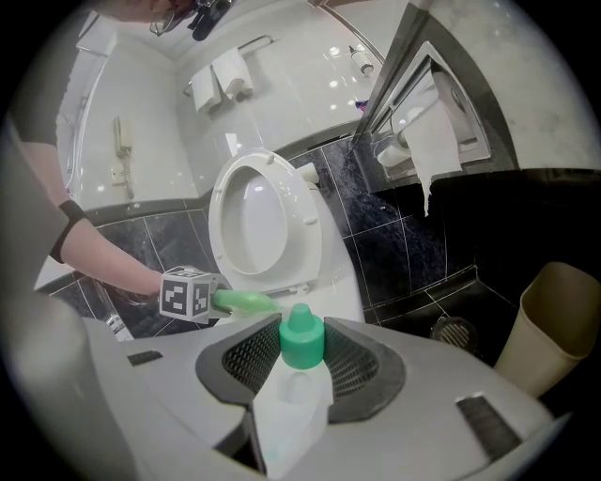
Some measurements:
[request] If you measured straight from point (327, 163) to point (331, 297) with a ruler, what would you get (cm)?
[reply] 50.6 centimeters
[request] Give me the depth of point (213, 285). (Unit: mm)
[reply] 280 millimeters
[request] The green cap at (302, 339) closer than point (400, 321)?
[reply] yes
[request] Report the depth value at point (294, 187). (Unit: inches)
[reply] 13.1 inches
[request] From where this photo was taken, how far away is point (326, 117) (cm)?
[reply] 48.7 centimeters
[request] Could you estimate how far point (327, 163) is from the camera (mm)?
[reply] 539 millimeters
